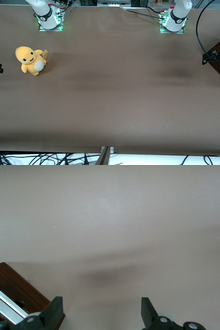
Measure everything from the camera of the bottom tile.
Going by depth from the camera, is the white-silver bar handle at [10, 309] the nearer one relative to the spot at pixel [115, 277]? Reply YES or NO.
YES.

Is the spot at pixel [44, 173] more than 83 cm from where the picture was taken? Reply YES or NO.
NO.

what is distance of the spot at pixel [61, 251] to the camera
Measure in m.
0.558

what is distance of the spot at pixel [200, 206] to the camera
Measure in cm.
52.5

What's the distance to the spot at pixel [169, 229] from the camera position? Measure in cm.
54.0

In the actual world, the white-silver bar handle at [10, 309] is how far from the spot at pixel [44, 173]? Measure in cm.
49.2

